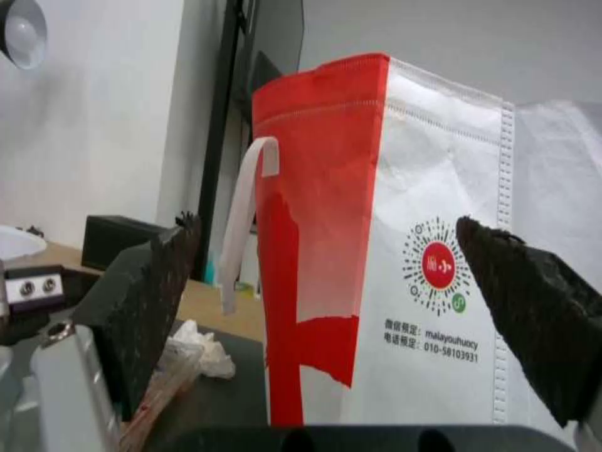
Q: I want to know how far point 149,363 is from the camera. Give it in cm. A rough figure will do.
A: About 9 centimeters from the camera.
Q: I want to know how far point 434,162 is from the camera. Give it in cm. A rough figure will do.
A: About 20 centimeters from the camera.
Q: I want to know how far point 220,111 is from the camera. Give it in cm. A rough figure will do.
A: About 98 centimeters from the camera.
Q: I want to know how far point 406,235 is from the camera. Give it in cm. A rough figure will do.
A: About 20 centimeters from the camera.
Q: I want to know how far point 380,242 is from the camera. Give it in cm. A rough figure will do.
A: About 20 centimeters from the camera.
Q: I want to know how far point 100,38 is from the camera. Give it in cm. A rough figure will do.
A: About 86 centimeters from the camera.
